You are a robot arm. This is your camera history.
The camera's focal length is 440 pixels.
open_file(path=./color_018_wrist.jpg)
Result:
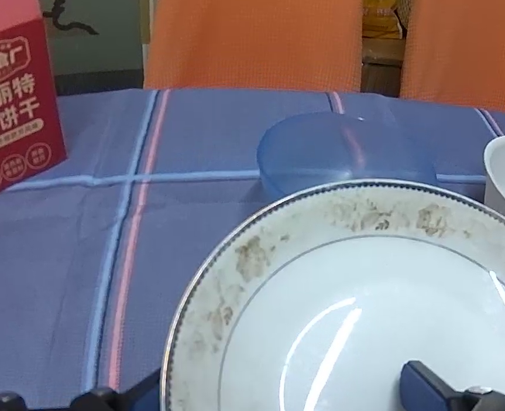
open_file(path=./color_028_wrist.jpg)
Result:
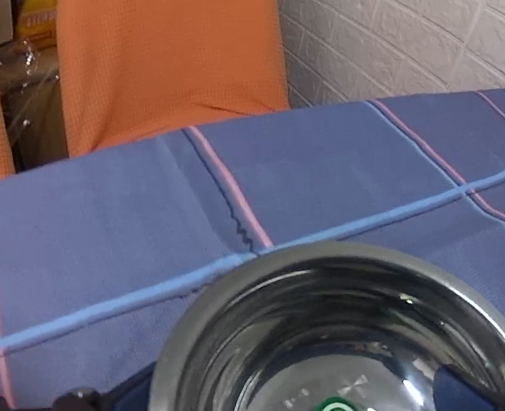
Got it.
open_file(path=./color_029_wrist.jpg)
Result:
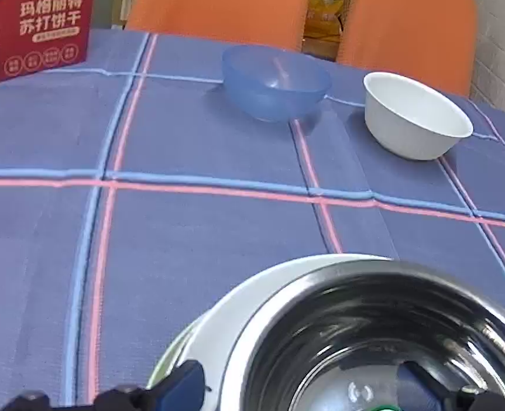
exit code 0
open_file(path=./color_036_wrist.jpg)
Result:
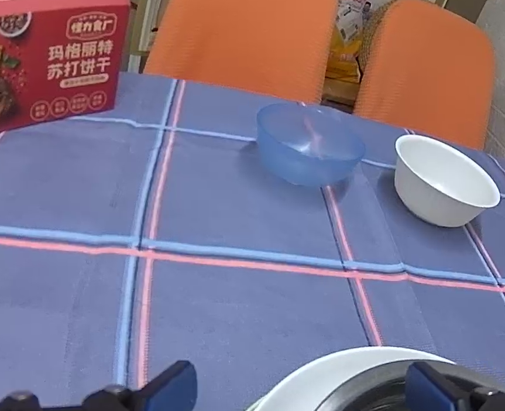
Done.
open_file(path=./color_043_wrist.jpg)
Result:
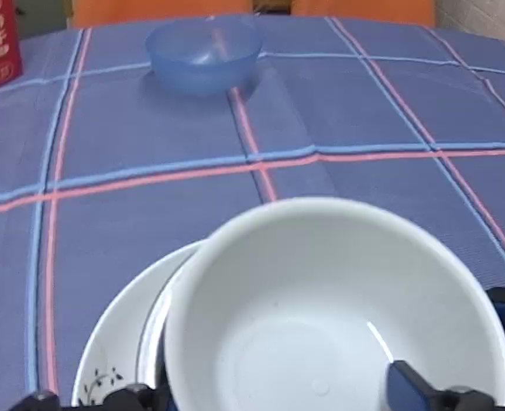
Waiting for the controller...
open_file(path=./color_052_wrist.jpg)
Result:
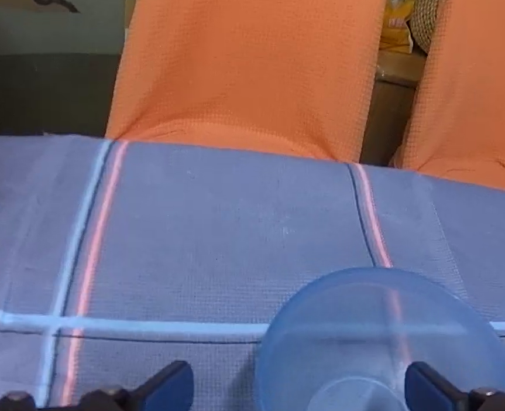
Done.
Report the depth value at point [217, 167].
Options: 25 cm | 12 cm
25 cm
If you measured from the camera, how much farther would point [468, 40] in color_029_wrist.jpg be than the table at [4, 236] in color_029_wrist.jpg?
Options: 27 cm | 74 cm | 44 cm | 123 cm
74 cm
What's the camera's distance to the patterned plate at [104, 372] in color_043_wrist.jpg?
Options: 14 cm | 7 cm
14 cm
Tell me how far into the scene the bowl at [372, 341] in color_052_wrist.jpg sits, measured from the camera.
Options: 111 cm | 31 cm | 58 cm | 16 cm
16 cm
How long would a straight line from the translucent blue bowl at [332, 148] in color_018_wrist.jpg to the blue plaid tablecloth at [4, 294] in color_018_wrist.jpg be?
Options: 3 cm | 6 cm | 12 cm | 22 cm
22 cm
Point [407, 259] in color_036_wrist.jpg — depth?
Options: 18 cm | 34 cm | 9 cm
34 cm
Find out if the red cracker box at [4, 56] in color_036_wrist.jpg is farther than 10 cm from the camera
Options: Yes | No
Yes
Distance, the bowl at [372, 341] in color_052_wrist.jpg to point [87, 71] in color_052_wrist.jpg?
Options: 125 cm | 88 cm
125 cm
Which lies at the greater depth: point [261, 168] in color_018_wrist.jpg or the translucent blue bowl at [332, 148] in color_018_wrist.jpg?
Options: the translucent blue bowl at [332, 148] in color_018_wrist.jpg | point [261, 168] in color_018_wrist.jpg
the translucent blue bowl at [332, 148] in color_018_wrist.jpg
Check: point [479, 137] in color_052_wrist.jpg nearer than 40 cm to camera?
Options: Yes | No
No
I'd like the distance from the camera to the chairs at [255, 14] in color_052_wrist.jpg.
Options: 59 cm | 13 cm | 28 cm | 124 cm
59 cm
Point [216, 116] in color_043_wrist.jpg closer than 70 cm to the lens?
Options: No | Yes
Yes
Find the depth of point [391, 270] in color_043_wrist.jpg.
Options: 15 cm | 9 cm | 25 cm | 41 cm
15 cm
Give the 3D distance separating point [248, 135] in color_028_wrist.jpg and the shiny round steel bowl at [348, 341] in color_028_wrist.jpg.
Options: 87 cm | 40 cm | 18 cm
18 cm
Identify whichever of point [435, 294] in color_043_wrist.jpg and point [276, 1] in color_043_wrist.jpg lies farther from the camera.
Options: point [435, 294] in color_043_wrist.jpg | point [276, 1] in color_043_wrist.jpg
point [276, 1] in color_043_wrist.jpg
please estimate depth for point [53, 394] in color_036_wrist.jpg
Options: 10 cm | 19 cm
19 cm
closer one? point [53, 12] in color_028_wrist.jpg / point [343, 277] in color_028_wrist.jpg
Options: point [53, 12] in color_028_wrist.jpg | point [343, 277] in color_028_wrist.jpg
point [343, 277] in color_028_wrist.jpg
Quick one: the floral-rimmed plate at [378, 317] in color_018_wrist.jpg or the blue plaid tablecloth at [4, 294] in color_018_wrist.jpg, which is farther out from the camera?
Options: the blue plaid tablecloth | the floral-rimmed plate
the blue plaid tablecloth
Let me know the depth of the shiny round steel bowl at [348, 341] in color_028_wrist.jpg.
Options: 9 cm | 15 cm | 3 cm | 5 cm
15 cm
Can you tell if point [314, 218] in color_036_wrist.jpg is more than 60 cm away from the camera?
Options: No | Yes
No
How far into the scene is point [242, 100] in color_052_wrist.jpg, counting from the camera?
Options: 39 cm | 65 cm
65 cm
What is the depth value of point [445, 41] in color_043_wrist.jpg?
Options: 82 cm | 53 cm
53 cm
